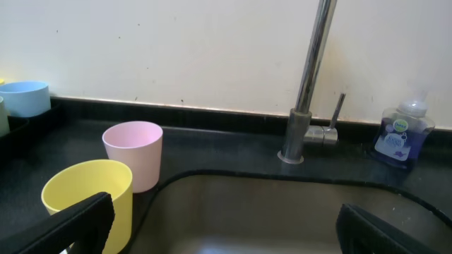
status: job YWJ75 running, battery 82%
how far till the fingertips are even with the soap bottle at pixel (400, 134)
Measure in centimetres. Reply in plain English.
=> The axial distance from the jaws to the soap bottle at pixel (400, 134) is 28.4 cm.
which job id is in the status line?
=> The job ID is YWJ75.
Relative to the gripper, is the soap bottle at pixel (400, 134) on the left? Yes or no?
=> no
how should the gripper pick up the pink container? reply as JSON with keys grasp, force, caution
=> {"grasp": "close on opposite sides of the outer wall, keeping it upright", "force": "light", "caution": "avoid knocking the yellow cup next to it"}
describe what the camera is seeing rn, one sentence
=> A dark countertop with a sink and metal faucet, yellow, pink and light blue cups or containers on the left, a clear bottle with bluish-purple liquid on the right, and dark gripper fingers at the bottom edge.
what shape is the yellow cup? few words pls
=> Round, tapering towards the base
